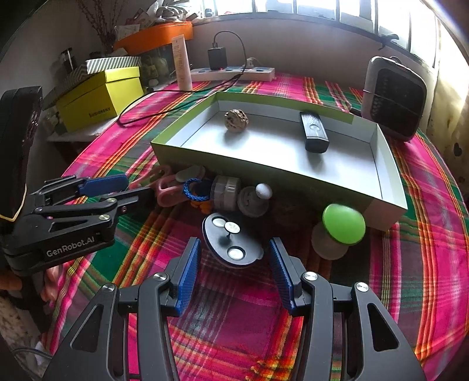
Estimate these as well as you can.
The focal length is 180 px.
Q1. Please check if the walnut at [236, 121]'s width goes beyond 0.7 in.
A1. Yes.

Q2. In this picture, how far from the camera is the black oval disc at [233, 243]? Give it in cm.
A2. 11.1 cm.

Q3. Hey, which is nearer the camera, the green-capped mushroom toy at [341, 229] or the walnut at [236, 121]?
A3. The green-capped mushroom toy.

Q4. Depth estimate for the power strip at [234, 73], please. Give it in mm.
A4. 383 mm.

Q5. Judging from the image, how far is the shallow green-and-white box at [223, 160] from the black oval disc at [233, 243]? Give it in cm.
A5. 6.6 cm.

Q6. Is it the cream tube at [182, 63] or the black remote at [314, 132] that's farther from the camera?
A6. The cream tube.

